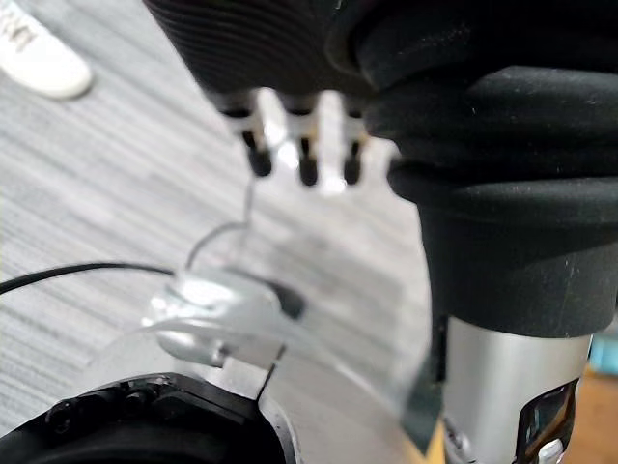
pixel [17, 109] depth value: 48.8 centimeters.
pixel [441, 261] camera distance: 7.4 centimeters.
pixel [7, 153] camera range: 47.5 centimeters.
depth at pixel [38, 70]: 48.7 centimeters.
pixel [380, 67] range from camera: 6.8 centimeters.
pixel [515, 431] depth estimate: 7.7 centimeters.
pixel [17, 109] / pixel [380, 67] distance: 69.2 centimeters.
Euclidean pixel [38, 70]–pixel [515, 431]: 74.5 centimeters.
